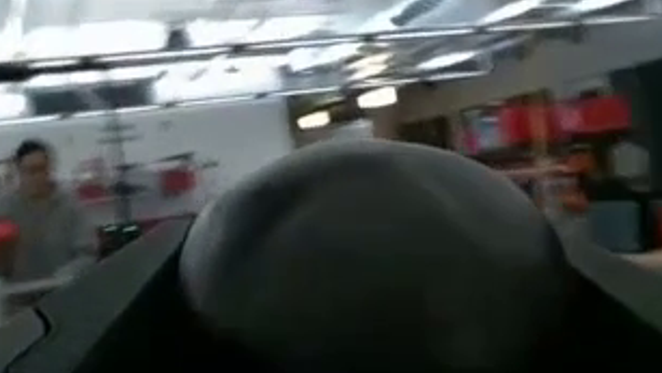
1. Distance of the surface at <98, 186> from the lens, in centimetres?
477.0 cm.
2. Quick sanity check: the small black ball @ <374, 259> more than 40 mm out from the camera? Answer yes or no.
Yes.
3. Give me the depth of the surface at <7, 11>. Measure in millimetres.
4265 mm.
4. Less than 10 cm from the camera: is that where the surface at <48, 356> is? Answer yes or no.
Yes.
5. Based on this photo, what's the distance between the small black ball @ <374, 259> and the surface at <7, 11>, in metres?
4.801 m.
